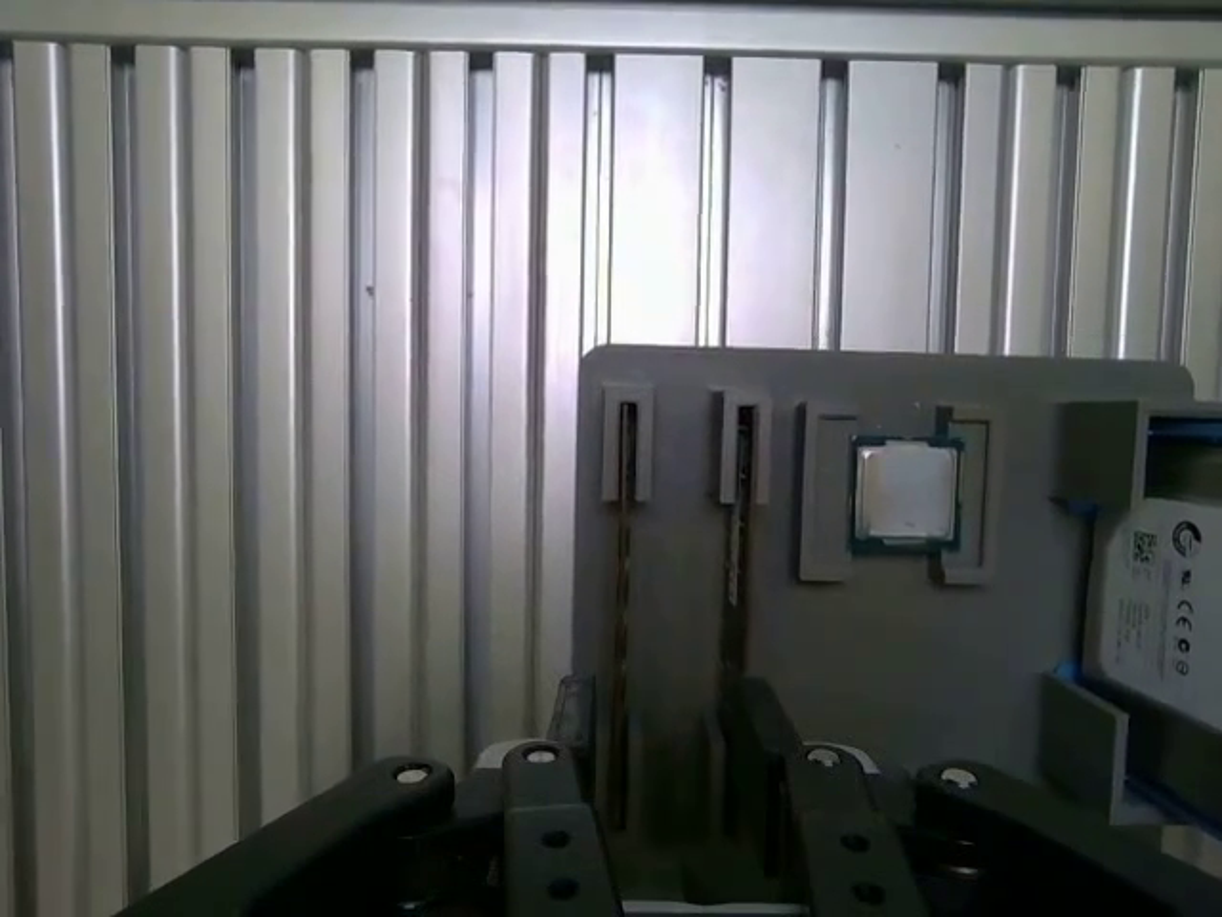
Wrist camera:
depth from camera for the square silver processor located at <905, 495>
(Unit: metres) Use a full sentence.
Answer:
Relative to the camera, the square silver processor located at <905, 495> sits at a depth of 0.237 metres.
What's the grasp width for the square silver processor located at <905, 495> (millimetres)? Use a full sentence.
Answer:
To fit around the square silver processor located at <905, 495>, the fingers should spread 32 millimetres.
